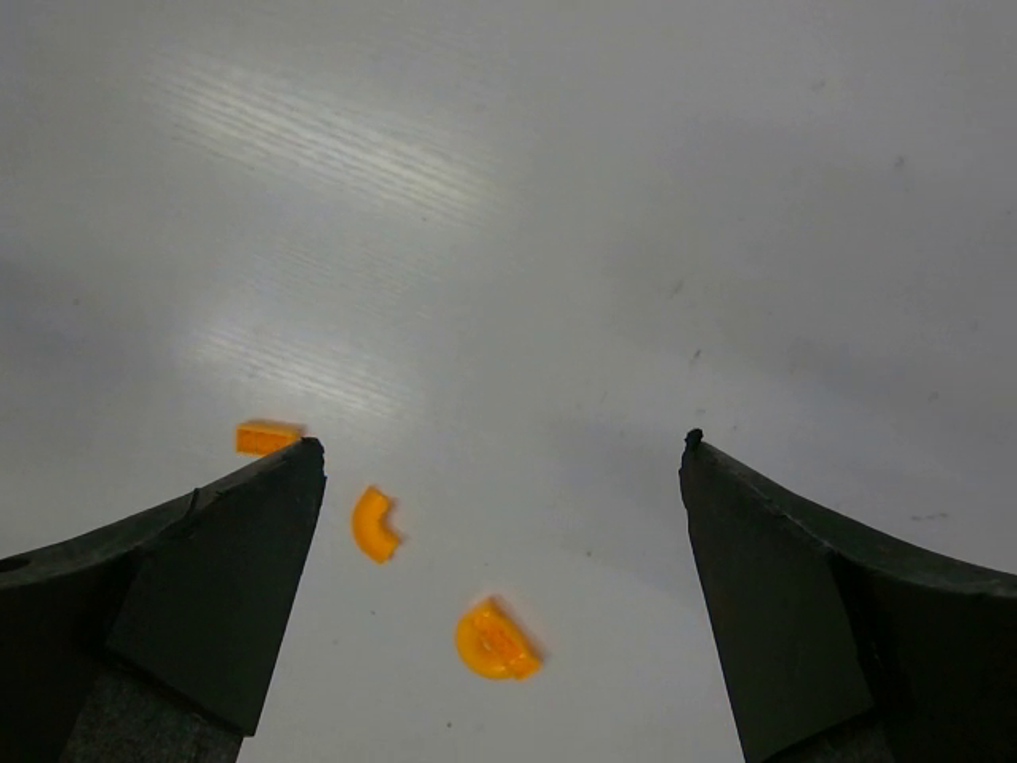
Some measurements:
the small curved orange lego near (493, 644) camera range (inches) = 13.8
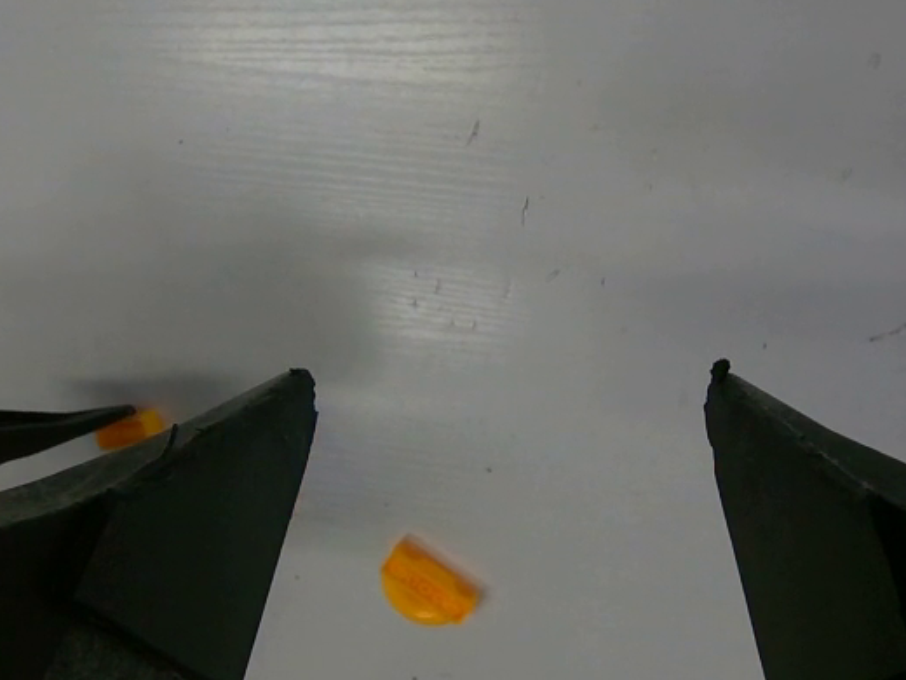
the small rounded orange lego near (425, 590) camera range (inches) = 13.1
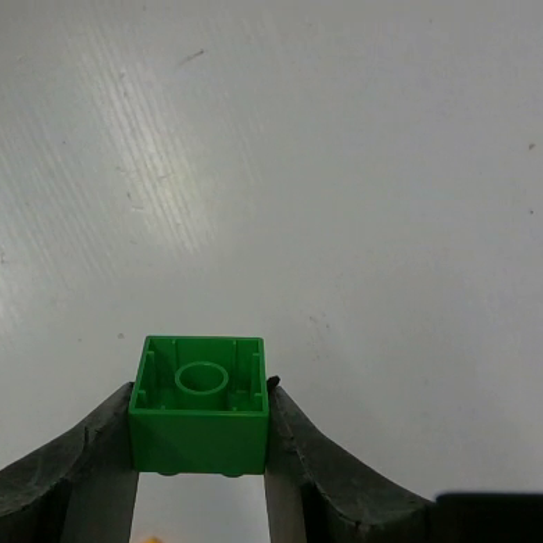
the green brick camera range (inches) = 5.1
